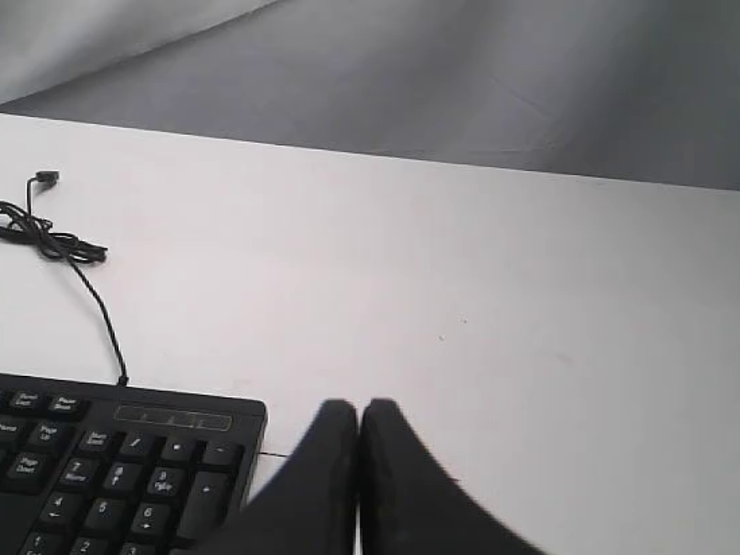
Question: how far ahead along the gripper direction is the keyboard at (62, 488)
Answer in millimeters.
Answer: Close to 142 millimeters.

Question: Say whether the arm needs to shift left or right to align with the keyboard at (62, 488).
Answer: The answer is left.

